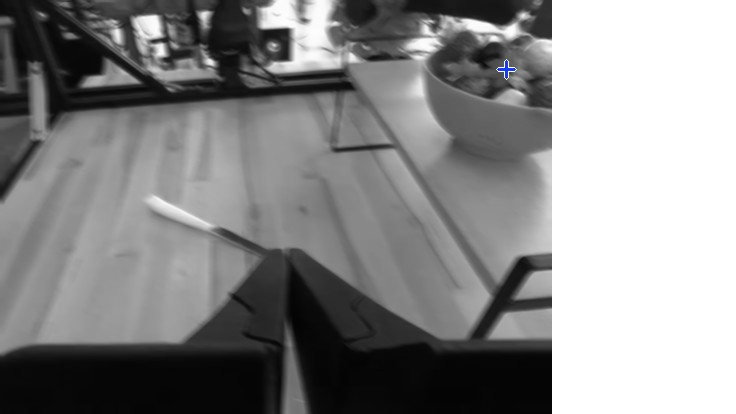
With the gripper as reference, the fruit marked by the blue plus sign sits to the right.
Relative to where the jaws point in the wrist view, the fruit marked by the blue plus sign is 5 centimetres up.
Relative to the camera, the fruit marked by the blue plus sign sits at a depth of 29 centimetres.
